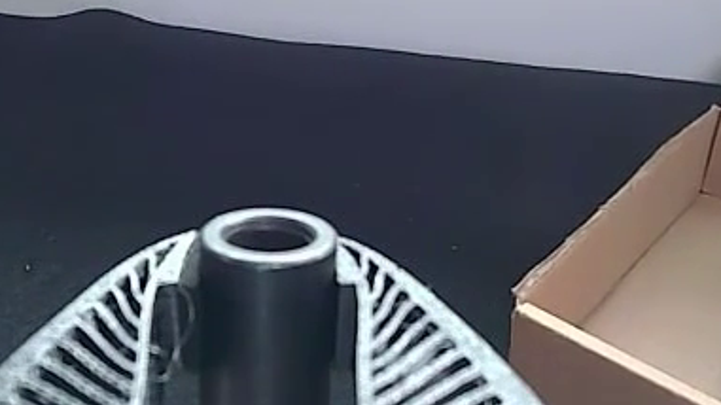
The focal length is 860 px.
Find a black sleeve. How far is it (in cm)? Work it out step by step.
Position in the image: (267, 347)
Endpoints: (201, 352), (334, 352)
Size in pixels = 334 - 201 = 133 px
Actual size ≈ 1.9 cm
Depth = focal length * actual size / size in pixels = 860 * 1.9 / 133 = 12.3 cm
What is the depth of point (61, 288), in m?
0.35
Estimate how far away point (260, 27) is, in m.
0.50
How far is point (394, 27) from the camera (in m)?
0.47
